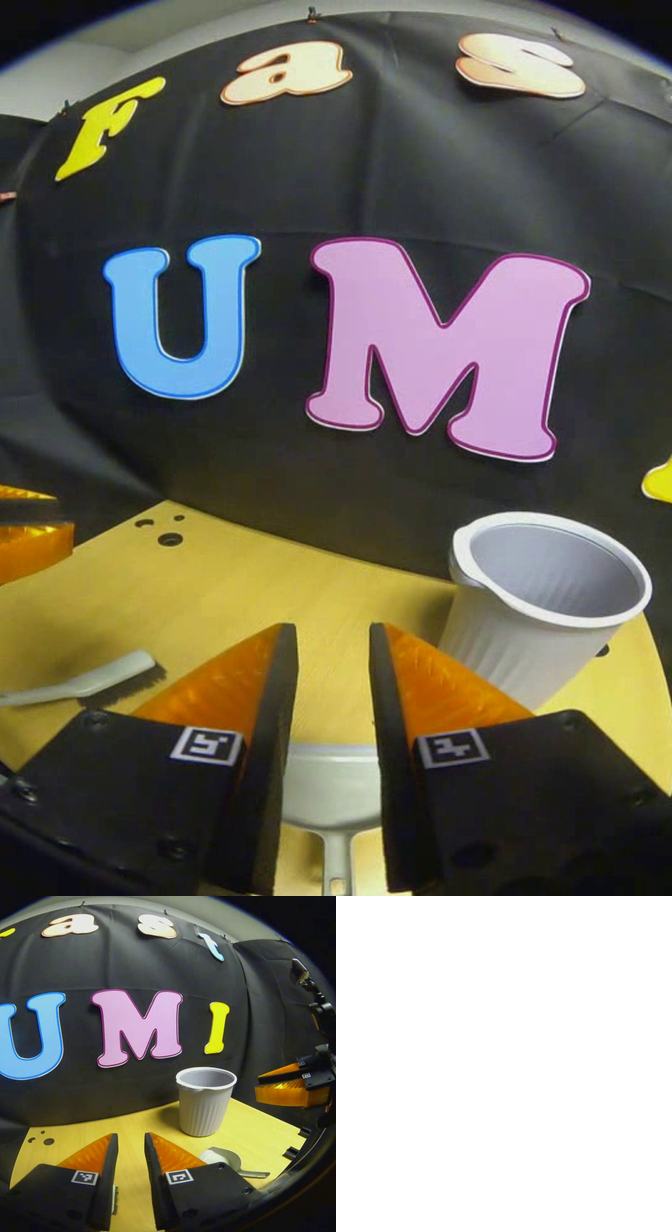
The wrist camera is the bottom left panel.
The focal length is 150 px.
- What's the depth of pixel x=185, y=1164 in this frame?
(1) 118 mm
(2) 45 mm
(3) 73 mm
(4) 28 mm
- (3)
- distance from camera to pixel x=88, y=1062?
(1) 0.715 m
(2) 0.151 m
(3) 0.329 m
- (3)
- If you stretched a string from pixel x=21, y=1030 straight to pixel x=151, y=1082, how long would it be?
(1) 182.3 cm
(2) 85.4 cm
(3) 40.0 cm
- (3)
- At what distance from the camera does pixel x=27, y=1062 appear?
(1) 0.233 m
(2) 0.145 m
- (1)
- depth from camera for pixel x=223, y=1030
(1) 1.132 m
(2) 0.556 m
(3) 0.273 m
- (2)
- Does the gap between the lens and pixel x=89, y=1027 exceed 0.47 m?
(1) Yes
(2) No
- (2)
